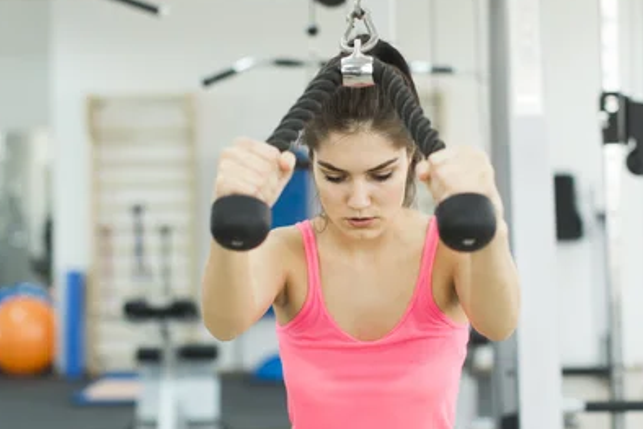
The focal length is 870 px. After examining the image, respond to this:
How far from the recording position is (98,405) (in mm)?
5435

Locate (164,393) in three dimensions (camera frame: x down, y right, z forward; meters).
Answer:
(0.86, -0.76, 4.26)

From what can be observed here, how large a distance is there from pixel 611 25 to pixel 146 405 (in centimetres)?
326

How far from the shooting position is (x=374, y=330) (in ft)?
3.65

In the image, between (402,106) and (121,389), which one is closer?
(402,106)

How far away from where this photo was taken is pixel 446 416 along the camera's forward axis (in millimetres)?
1119

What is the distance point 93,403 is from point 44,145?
3.48m

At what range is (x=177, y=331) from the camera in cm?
623

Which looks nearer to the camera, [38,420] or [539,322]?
[539,322]

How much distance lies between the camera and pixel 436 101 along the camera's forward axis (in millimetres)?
5898

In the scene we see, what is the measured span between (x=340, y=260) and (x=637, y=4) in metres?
4.83

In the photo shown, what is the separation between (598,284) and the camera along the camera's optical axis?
558 cm

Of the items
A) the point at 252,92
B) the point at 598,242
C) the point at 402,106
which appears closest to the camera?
the point at 402,106

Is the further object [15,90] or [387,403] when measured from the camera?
[15,90]

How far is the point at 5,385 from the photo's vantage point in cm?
625

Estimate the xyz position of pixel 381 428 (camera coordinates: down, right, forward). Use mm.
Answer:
(260, 73, 1064)

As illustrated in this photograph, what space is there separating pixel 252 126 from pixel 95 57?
1264 mm

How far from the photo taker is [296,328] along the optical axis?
3.67 ft

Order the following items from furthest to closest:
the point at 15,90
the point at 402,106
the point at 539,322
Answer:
1. the point at 15,90
2. the point at 539,322
3. the point at 402,106

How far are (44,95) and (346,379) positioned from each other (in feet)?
25.8

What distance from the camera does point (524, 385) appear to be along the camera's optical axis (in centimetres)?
197

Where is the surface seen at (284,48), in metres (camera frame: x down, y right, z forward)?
(-1.21, -0.27, 6.34)

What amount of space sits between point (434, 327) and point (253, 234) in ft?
1.30
